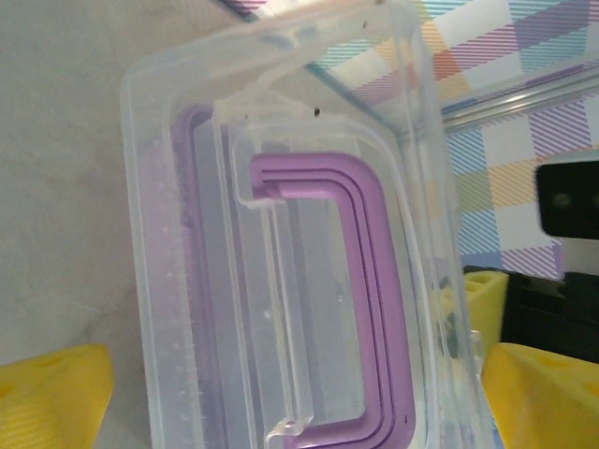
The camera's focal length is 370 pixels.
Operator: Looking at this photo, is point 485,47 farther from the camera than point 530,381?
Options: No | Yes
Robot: Yes
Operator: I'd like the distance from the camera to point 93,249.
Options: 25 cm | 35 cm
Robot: 25 cm
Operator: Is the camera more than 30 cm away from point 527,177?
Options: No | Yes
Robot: Yes
